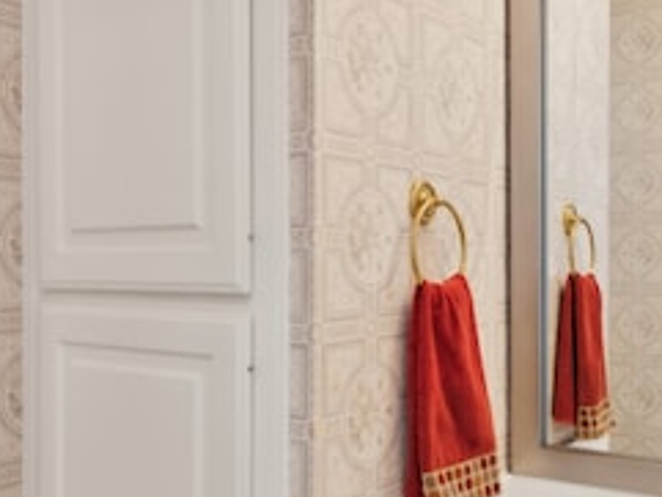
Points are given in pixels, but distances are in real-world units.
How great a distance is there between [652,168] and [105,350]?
0.88 meters

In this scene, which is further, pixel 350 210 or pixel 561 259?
pixel 561 259

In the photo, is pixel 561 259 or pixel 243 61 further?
pixel 561 259

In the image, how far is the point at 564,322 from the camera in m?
1.41

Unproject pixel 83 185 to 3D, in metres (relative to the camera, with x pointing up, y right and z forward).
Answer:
(0.09, -0.35, 1.26)

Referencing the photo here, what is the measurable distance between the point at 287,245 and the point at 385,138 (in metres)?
0.22

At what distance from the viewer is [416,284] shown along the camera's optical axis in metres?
1.20

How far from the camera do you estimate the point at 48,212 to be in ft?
4.26

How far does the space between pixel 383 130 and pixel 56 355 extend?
581 mm

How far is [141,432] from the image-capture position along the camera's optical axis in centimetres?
116

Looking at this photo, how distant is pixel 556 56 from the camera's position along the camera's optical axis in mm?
1433

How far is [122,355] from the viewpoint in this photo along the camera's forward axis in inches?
47.1

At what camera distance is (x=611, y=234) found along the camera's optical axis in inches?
54.8

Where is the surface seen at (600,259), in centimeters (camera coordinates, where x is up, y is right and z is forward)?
(-2, 45, 140)

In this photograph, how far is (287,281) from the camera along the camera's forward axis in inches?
40.9

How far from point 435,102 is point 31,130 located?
60 centimetres

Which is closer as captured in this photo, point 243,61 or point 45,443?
point 243,61

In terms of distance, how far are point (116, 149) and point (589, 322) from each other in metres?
0.79

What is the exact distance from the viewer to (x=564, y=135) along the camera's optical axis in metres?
1.43

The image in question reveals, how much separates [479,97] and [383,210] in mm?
348

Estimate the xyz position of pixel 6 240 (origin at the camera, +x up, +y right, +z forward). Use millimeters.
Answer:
(11, -478, 1306)
